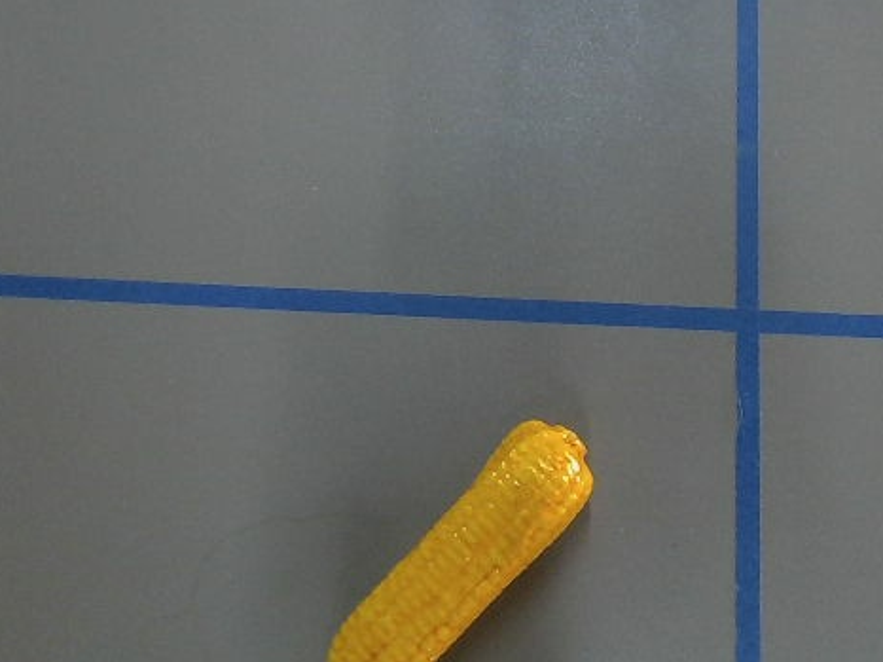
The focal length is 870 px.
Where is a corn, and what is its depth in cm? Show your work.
Position in the image: (467, 560)
Opposite edges: (430, 530), (502, 592)
Size in pixels = √((502 − 430)² + (592 − 530)²) = 95 px
Physical size ≈ 3.5 cm
Depth = focal length × physical size / size in pixels = 870 × 3.5 / 95 = 32.1 cm
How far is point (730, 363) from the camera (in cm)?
37.9
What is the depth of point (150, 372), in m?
0.39
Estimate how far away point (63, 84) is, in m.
0.42
